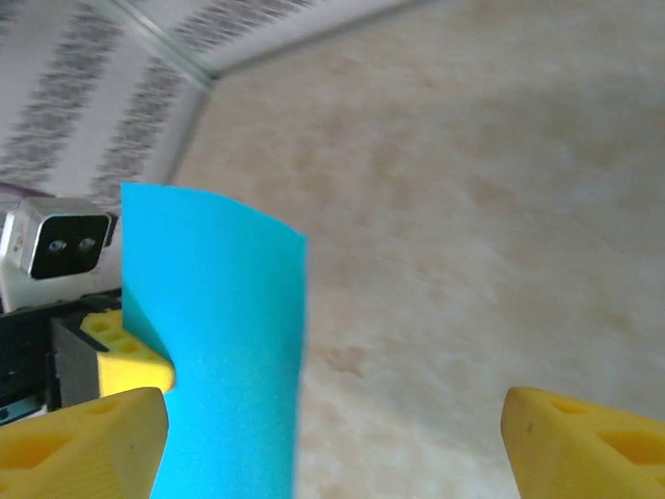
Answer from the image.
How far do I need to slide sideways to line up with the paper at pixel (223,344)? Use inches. left by 2.2 inches
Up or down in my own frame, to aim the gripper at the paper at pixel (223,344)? down
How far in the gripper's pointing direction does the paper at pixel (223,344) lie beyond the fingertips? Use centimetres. 9.7 centimetres
